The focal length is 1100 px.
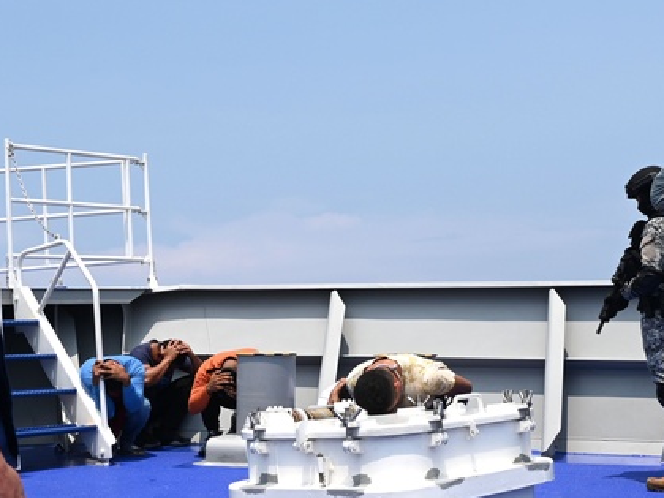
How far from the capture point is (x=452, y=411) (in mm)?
4174

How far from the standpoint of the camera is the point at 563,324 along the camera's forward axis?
786 centimetres

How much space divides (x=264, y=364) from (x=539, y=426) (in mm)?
2007

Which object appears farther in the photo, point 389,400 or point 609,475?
point 609,475

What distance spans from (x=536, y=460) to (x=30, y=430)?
4.61 metres

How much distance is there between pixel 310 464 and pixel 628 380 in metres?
4.24

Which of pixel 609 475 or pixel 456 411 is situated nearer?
pixel 456 411

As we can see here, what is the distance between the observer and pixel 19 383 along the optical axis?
962cm

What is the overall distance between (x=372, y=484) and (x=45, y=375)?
20.2ft

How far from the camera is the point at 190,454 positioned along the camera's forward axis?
8614 millimetres

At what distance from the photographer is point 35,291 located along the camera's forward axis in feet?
32.1

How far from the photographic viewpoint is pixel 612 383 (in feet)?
25.6

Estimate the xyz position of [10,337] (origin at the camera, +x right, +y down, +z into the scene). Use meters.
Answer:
(-2.59, 0.72, 9.14)

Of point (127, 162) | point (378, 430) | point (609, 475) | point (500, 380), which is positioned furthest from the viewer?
point (127, 162)

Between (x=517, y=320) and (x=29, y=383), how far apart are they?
421 cm

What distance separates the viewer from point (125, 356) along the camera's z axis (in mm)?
8805

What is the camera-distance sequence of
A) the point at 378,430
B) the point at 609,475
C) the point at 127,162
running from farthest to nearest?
the point at 127,162
the point at 609,475
the point at 378,430

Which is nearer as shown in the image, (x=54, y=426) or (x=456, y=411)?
(x=456, y=411)

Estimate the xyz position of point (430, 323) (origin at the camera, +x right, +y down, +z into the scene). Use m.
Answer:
(0.78, 0.59, 8.60)

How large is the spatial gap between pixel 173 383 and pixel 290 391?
1555 mm

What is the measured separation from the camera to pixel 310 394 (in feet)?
29.4

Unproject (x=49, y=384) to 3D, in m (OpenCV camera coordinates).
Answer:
(-2.32, 1.13, 9.32)

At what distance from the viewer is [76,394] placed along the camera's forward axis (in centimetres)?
840
